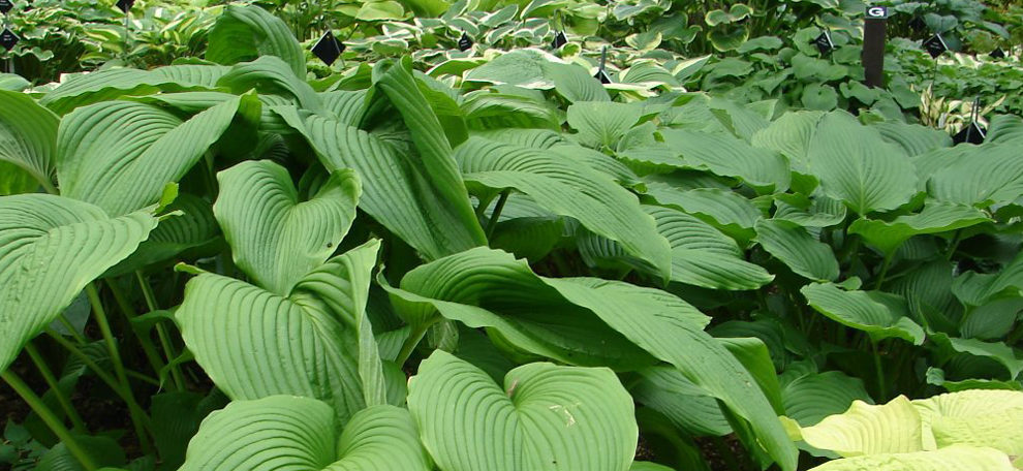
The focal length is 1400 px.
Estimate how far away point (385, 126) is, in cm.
239.4
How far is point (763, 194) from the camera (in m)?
2.792
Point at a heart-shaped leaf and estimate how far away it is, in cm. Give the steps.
Location: (282, 221)
Endpoints: (217, 220), (351, 221)
Apparent size = √((351 - 217)² + (221 - 220)²) = 134 px
Physical size ≈ 20.2 cm
Distance from the camera = focal length × physical size / apparent size = 1400 × 20.2 / 134 = 211.0 cm
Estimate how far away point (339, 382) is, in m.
1.941
